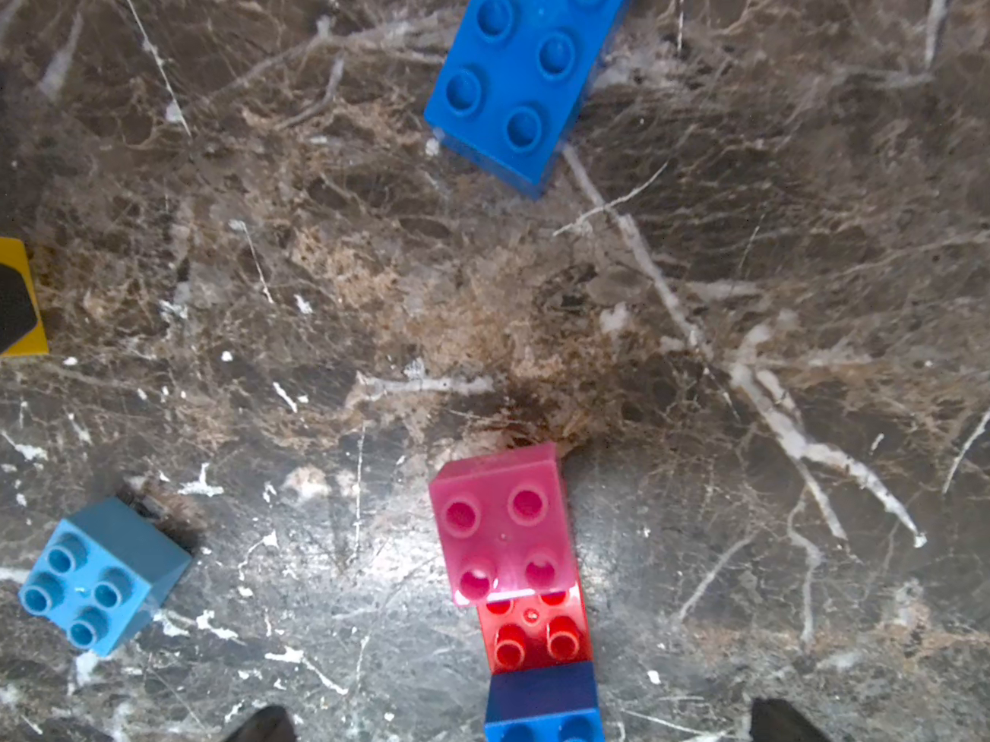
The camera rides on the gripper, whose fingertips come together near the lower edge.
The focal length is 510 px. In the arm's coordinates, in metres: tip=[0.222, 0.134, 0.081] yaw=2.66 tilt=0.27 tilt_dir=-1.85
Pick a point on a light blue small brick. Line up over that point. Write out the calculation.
Light blue small brick: pixel (100, 576)
Spot straight below the gripper: (536, 589)
Gap right in the image ≈ -0.133 m
Gap up in the image ≈ -0.001 m
Image right, in the arm's axes = (cos(yaw), sin(yaw)) = (cos(2.66), sin(2.66)) = (-0.886, 0.463)
Image up, in the arm's axes = (-sin(yaw), cos(yaw)) = (-0.463, -0.886)
Move = gap right × image right + gap up × image up = -0.133 × (-0.886, 0.463) + (-0.001) × (-0.463, -0.886) = (0.118, -0.061) m
New position = tip + move = (0.222, 0.134) + (0.118, -0.061) = (0.340, 0.073) m
Distance to move = √(0.118² + (-0.061)²) = 0.133 m
Lined up before moving (within 0.02 m)? 0.133 ≥ 0.02, so no
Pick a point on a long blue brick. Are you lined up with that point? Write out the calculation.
Long blue brick: pixel (523, 74)
Spot straight below the gripper: (536, 589)
Gap right in the image ≈ -0.005 m
Gap up in the image ≈ 0.124 m
Image right, in the arm's axes = (cos(yaw), sin(yaw)) = (cos(2.66), sin(2.66)) = (-0.886, 0.463)
Image up, in the arm's axes = (-sin(yaw), cos(yaw)) = (-0.463, -0.886)
Move = gap right × image right + gap up × image up = -0.005 × (-0.886, 0.463) + 0.124 × (-0.463, -0.886) = (-0.053, -0.112) m
New position = tip + move = (0.222, 0.134) + (-0.053, -0.112) = (0.169, 0.022) m
Distance to move = √((-0.053)² + (-0.112)²) = 0.124 m
Lined up (within 0.02 m)? 0.124 ≥ 0.02, so no
